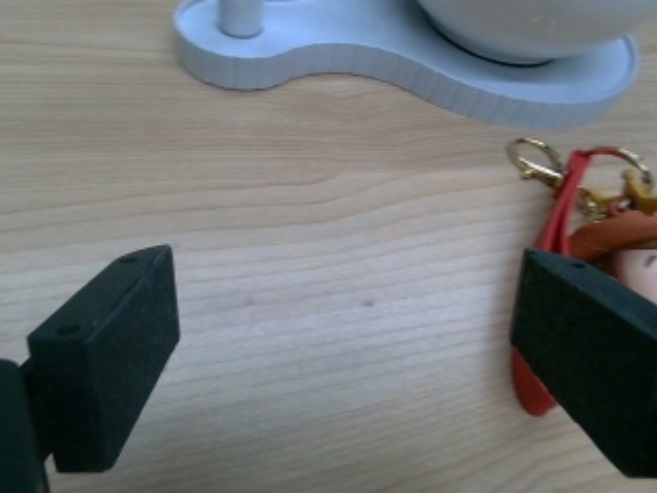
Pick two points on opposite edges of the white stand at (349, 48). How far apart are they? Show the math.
Actual size ≈ 22.3 cm
Edges: (176, 25), (629, 85)
Size in the image = sqrt((629 - 176)^2 + (85 - 25)^2) = 457 px
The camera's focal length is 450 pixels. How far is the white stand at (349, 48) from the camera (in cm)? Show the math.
Depth = focal length * actual size / size in the image = 450 * 22.3 / 457 = 22.0 cm
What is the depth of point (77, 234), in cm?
14.5
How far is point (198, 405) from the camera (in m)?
0.12
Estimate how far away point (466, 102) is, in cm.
20.7
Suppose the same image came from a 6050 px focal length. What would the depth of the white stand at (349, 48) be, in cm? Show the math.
Depth = focal length * actual size / size in the image = 6050 * 22.3 / 457 = 295.2 cm
